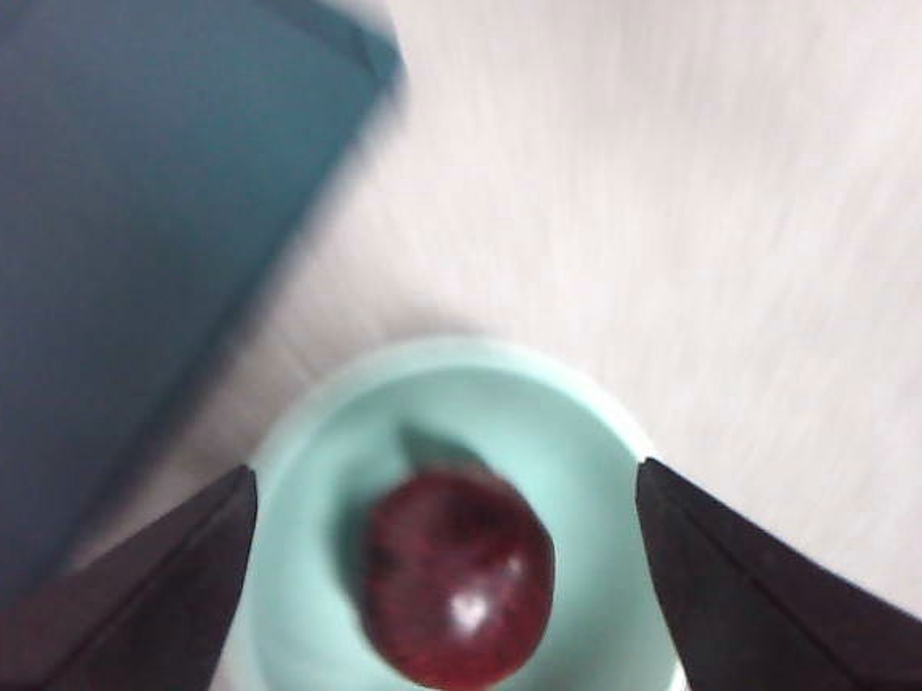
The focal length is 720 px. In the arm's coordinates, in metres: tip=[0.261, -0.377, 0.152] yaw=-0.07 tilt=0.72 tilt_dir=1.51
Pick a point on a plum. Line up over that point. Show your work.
Plum: pixel (457, 576)
Going straight down, the gripper lands at: (457, 518)
Offset right in the image ≈ 0.000 m
Offset up in the image ≈ -0.014 m
Image right, in the arm's axes = (cos(yaw), sin(yaw)) = (cos(-0.07), sin(-0.07)) = (0.998, -0.070)
Image up, in the arm's axes = (-sin(yaw), cos(yaw)) = (0.070, 0.998)
Move = offset right × image right + offset up × image up = 0.000 × (0.998, -0.070) + (-0.014) × (0.070, 0.998) = (-0.001, -0.014) m
Goal = tip + move = (0.261, -0.377) + (-0.001, -0.014) = (0.260, -0.391) m
Distance to move = √((-0.001)² + (-0.014)²) = 0.014 m
Lined up before moving (within 0.02 m)? 0.014 < 0.02, so yes
